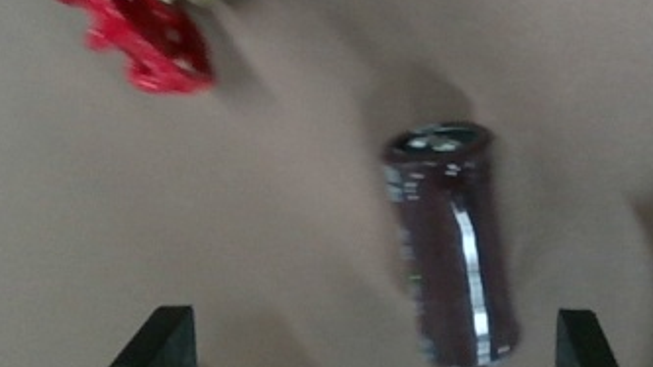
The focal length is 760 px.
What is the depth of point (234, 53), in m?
0.22
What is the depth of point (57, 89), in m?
0.23
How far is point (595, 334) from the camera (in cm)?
14.1
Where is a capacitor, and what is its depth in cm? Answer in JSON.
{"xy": [452, 248], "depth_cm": 19.6}
